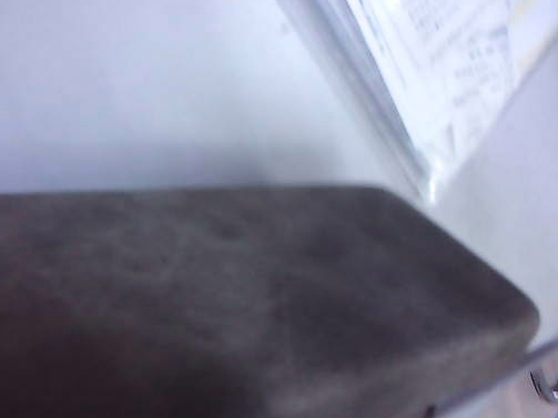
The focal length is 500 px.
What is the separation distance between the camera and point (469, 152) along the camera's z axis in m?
0.211

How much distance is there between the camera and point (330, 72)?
0.175 meters

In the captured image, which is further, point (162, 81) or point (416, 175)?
point (416, 175)

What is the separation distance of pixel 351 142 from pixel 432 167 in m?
0.040

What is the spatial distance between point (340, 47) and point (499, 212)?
0.108 metres

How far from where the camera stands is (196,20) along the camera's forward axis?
0.486 feet

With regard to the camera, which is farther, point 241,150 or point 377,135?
point 377,135

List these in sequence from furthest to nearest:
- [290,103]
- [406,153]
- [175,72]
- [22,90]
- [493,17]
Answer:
[493,17] > [406,153] > [290,103] > [175,72] > [22,90]

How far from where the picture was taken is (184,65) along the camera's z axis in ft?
0.476

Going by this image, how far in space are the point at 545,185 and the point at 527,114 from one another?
0.036 metres

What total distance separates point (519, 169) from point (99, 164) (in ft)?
0.622

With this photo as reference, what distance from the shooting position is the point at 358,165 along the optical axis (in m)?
0.181

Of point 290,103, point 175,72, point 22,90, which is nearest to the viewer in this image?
point 22,90

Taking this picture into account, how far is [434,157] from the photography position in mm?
198

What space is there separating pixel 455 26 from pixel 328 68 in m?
0.067

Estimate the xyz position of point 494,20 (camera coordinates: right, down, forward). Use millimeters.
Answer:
(94, -83, 219)

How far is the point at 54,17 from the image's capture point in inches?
4.98

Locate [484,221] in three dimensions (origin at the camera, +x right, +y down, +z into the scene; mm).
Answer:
(89, 5, 218)

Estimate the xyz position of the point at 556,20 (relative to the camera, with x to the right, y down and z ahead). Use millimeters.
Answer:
(140, -95, 252)

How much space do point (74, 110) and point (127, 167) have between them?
19mm

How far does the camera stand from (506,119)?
0.751ft

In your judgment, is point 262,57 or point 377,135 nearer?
point 262,57

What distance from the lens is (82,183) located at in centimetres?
12.8
